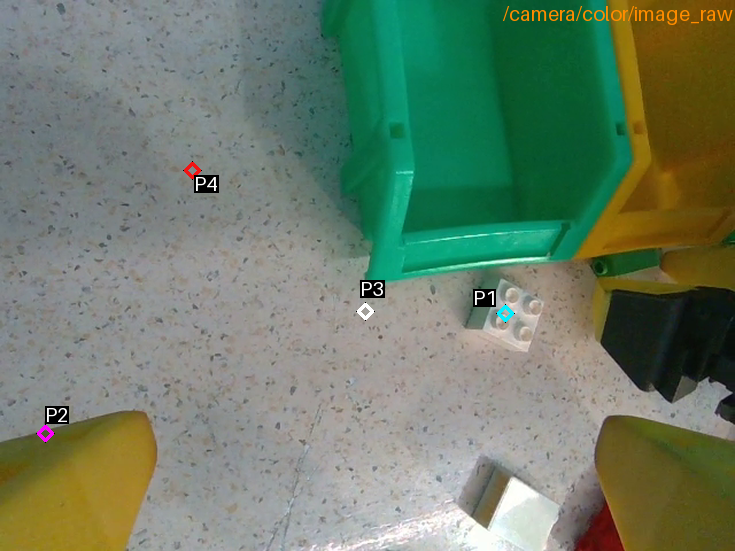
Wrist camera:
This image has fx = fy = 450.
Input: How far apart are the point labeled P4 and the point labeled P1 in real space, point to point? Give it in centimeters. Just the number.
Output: 18.2
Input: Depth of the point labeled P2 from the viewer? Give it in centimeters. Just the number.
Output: 7.9
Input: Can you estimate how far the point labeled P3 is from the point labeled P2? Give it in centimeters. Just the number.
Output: 17.5
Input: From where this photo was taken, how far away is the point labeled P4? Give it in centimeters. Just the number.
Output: 22.4
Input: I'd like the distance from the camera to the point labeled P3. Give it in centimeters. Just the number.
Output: 24.4
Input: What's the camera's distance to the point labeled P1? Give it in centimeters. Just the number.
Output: 24.8
